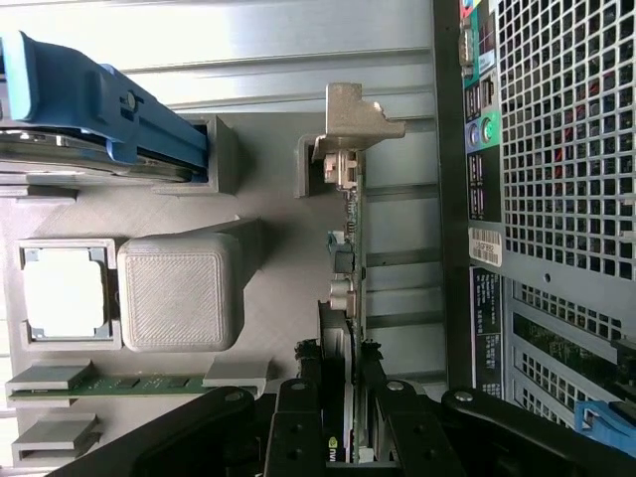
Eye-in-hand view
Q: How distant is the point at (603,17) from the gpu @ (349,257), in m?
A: 0.111
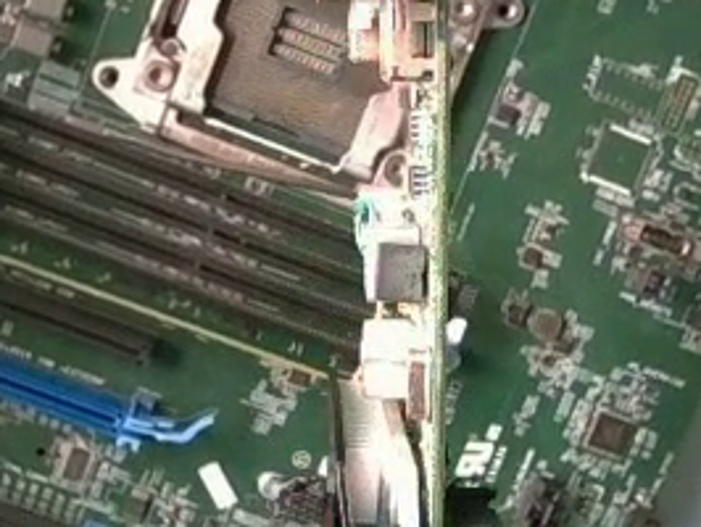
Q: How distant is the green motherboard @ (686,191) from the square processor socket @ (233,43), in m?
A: 0.133
